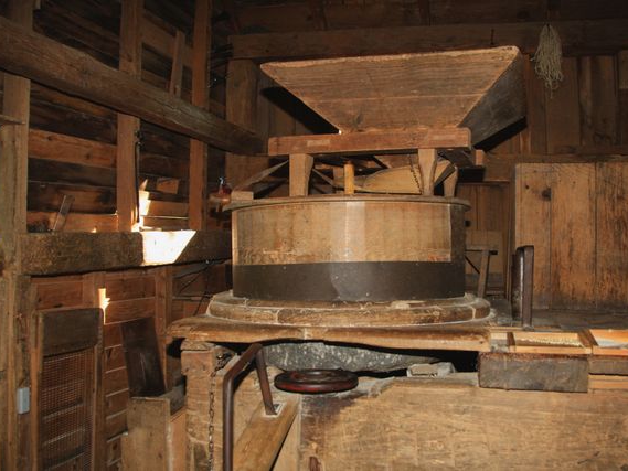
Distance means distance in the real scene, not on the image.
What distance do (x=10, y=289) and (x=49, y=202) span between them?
663 mm

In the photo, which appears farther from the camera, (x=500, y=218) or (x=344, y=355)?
(x=500, y=218)

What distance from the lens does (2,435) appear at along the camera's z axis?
11.8ft

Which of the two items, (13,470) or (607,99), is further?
(607,99)

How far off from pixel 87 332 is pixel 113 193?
41.8 inches

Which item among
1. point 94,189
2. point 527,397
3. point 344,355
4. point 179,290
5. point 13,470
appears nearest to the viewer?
point 527,397

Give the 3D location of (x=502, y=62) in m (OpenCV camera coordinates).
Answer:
(0.83, -0.76, 2.59)

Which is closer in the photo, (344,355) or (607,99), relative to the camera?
(344,355)

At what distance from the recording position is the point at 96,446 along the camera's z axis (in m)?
4.38

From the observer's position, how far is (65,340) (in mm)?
4014

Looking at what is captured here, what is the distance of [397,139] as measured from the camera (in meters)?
2.95

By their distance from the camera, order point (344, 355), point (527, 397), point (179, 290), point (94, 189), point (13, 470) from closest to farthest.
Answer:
point (527, 397) < point (344, 355) < point (13, 470) < point (94, 189) < point (179, 290)

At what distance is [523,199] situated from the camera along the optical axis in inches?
167

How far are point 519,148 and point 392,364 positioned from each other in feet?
12.1

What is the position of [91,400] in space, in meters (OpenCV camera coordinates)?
(-1.64, 1.22, 4.35)

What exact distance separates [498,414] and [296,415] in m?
0.83

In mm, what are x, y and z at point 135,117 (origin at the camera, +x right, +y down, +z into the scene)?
(-1391, -919, 4606)

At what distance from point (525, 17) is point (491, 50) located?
11.7 ft

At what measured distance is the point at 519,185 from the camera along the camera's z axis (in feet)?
14.0

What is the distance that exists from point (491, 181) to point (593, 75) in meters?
1.43

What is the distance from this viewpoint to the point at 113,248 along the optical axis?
4.20m

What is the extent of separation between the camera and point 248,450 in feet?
6.82

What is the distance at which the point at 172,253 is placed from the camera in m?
4.95
